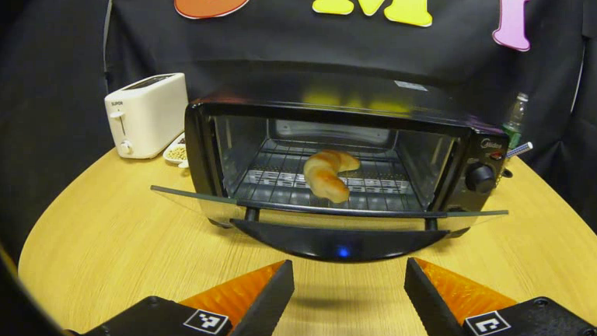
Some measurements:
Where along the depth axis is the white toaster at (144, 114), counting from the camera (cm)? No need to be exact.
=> 40
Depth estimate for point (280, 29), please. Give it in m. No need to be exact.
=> 0.57
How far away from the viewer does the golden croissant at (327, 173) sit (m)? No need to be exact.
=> 0.29
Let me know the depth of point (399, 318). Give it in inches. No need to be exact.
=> 8
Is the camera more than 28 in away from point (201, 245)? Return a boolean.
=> false
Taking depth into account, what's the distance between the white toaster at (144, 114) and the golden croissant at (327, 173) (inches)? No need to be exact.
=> 15
